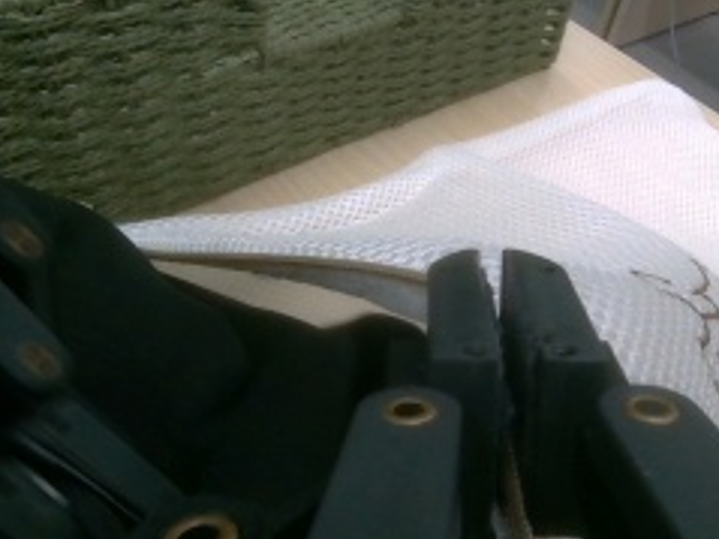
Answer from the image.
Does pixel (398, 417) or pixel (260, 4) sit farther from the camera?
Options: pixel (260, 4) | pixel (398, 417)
pixel (260, 4)
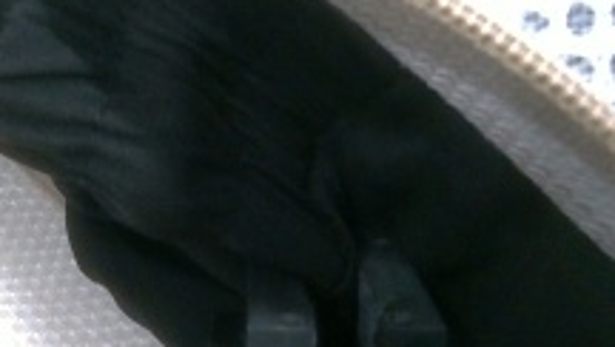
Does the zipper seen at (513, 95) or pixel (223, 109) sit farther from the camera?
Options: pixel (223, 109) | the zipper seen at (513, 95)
pixel (223, 109)
